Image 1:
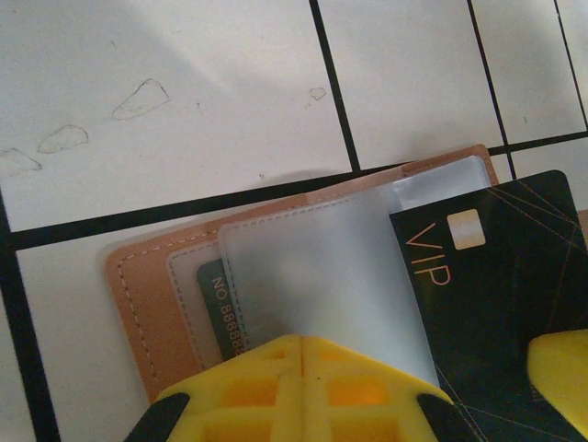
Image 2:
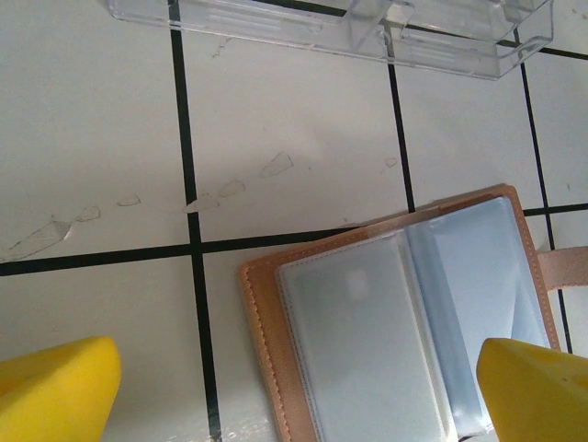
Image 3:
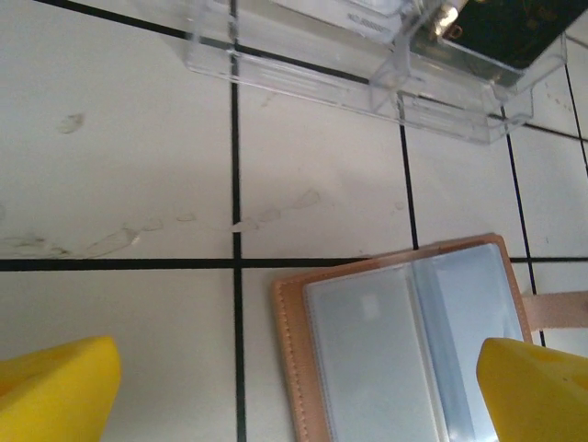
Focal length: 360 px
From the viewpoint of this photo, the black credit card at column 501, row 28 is 7 inches away.
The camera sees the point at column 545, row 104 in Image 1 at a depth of 8 inches.
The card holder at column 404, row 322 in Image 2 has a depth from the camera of 6 inches.
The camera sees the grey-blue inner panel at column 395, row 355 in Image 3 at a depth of 7 inches.
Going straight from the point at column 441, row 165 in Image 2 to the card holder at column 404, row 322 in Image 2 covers 3 inches.
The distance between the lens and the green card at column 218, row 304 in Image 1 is 4 inches.
